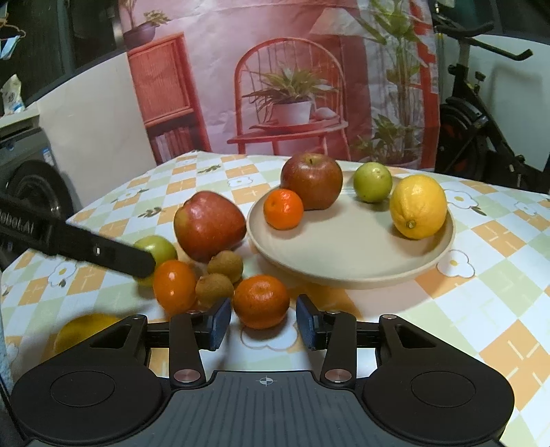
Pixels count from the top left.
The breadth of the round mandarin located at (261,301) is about 0.032 m.
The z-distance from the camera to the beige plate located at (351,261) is 0.201 m.
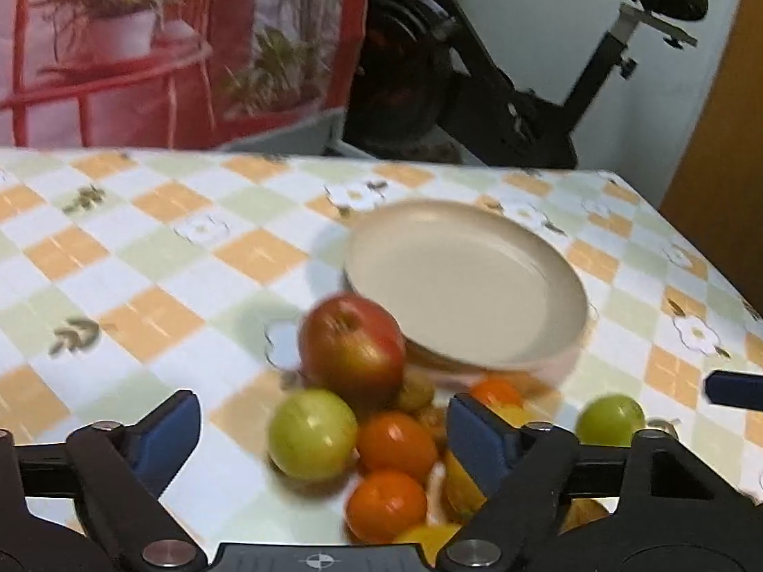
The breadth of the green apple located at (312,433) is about 0.046 m.
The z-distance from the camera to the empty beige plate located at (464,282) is 0.401 m.
